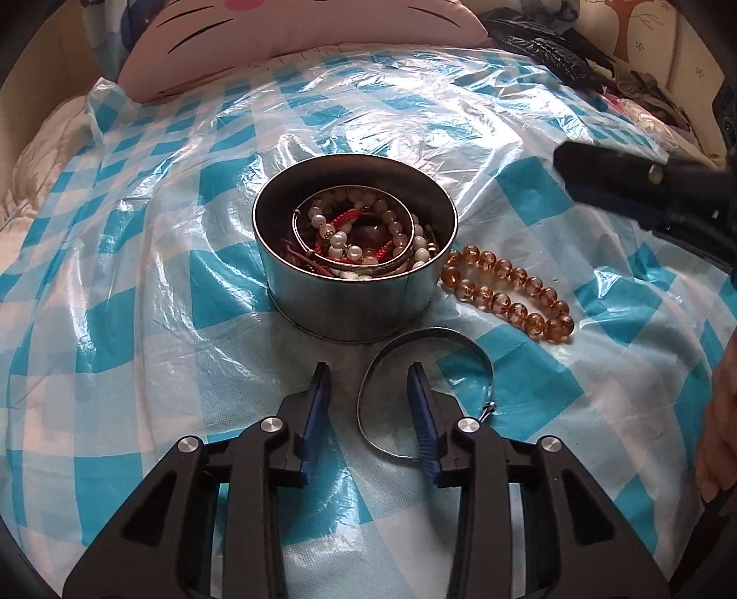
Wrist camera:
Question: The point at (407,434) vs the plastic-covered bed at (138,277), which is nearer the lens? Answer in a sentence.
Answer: That would be the point at (407,434).

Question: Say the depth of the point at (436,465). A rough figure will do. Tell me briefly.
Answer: 3 in or so.

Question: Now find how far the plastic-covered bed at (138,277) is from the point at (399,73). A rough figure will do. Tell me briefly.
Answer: Best guess: 21 in.

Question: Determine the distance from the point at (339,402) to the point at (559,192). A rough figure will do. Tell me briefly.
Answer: About 9 in, straight-line.

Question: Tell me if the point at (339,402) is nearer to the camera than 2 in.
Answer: No.

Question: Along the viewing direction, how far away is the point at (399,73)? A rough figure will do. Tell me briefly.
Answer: Close to 16 in.

